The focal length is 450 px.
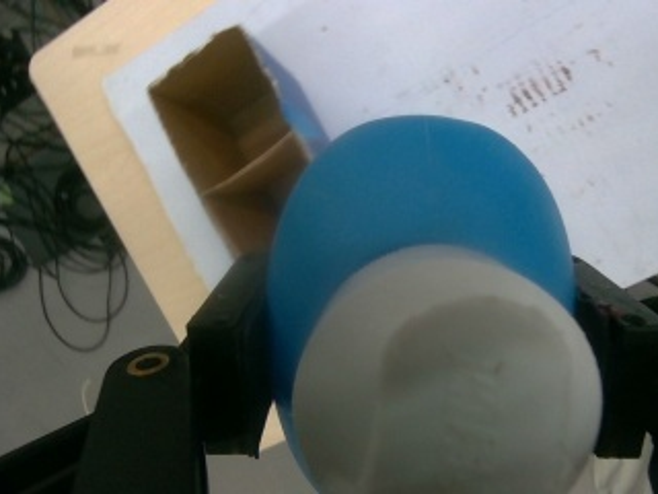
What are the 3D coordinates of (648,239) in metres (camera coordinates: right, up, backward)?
(0.346, 0.008, -0.456)

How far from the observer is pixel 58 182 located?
4.474 ft

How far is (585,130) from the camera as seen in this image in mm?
456

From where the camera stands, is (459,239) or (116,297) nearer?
(459,239)

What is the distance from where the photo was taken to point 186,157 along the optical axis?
0.391m

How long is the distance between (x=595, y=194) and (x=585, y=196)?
1.1cm

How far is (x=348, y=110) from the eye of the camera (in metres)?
0.502

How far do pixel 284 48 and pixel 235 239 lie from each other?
250 millimetres

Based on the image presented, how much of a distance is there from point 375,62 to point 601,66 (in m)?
0.239

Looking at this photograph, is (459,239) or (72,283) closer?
(459,239)

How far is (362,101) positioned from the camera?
0.498 meters

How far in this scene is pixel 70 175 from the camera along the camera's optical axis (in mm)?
1354

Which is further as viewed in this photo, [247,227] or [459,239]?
[247,227]

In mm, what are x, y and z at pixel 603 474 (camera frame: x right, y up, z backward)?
(345, -286, -533)

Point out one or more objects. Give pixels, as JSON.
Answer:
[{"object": "box", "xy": [233, 175]}]

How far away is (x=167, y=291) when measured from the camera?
0.610 m

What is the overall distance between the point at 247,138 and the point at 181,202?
12.2 cm

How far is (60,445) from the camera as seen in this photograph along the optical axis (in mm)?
68
